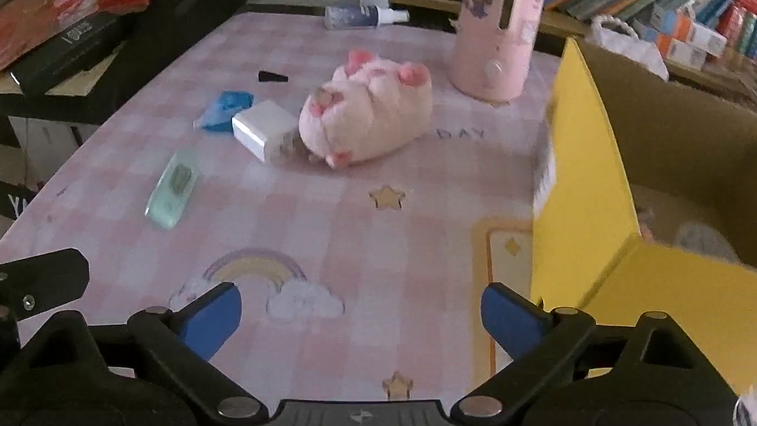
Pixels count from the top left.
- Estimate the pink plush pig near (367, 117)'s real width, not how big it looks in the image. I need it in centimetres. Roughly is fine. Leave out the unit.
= 11
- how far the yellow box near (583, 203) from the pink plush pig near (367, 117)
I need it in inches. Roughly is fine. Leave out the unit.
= 6
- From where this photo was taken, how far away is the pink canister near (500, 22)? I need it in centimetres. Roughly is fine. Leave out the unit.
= 36
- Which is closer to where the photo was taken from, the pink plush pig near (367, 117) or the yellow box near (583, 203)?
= yellow box
